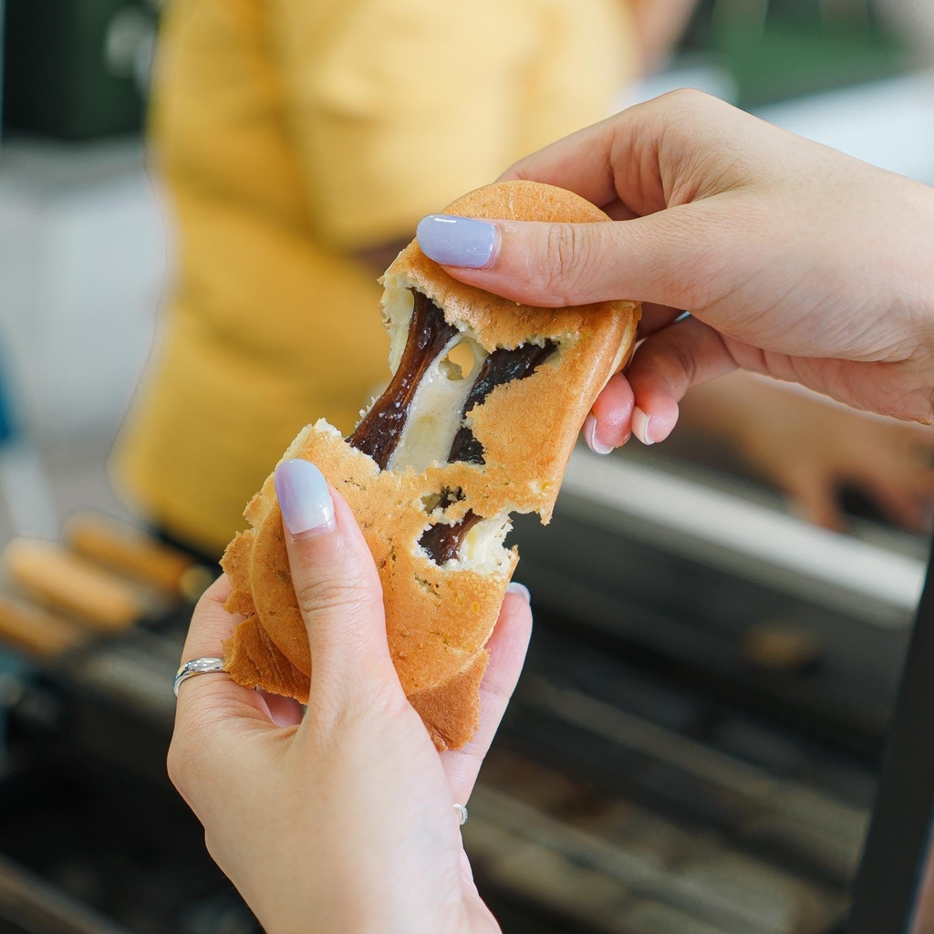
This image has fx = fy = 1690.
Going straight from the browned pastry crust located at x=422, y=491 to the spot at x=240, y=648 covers 5.4 cm.
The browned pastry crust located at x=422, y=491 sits 35.6 cm from the camera.
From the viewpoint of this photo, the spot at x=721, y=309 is 35.7 cm away.
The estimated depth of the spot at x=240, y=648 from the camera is 36.8 cm.
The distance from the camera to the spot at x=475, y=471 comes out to 35.5 cm.
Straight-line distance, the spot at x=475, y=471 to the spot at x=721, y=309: 6.2 cm.
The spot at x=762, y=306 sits 35.5 cm from the camera.
